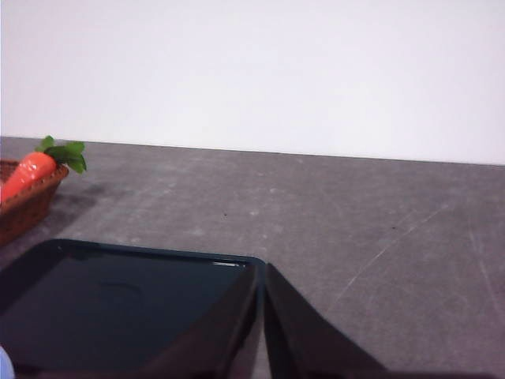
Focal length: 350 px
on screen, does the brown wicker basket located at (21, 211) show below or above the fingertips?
above
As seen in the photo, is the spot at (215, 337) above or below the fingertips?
below
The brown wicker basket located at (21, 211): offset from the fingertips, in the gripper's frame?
left by 28.1 cm, down by 10.7 cm, forward by 28.2 cm
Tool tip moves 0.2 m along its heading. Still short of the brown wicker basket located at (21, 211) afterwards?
yes
